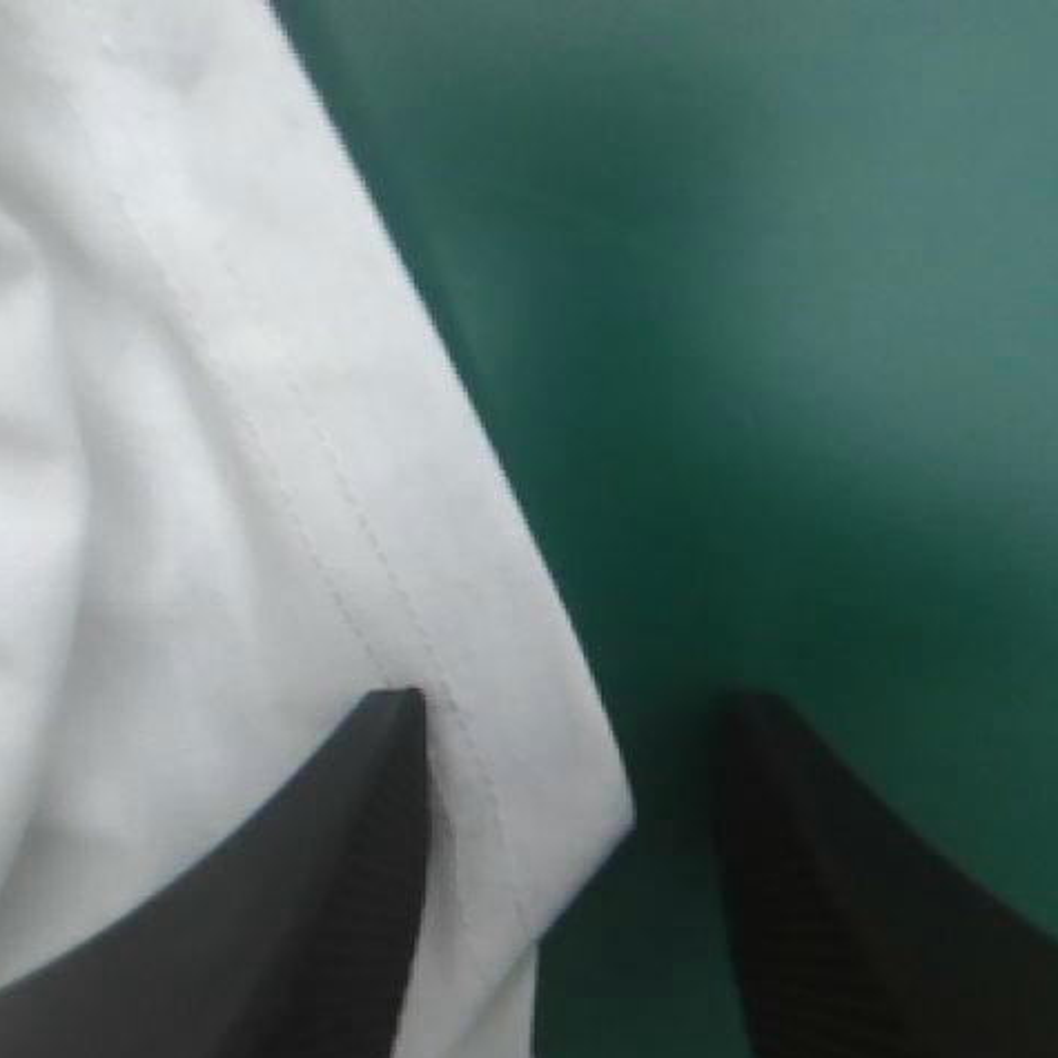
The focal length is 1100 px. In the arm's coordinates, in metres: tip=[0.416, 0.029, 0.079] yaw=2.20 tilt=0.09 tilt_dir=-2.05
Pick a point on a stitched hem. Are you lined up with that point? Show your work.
Stitched hem: pixel (500, 733)
Where the gripper would land: (575, 772)
Gap right in the picture ≈ -0.008 m
Gap up in the picture ≈ 0.007 m
Picture right, in the arm's axes = (cos(yaw), sin(yaw)) = (cos(2.20), sin(2.20)) = (-0.589, 0.808)
Picture up, in the arm's axes = (-sin(yaw), cos(yaw)) = (-0.808, -0.589)
Move = gap right × picture right + gap up × picture up = -0.008 × (-0.589, 0.808) + 0.007 × (-0.808, -0.589) = (-0.001, -0.011) m
Target = tip + move = (0.416, 0.029) + (-0.001, -0.011) = (0.415, 0.018) m
Length of the move = √((-0.001)² + (-0.011)²) = 0.011 m
Lined up (within 0.02 m)? 0.011 < 0.02, so yes
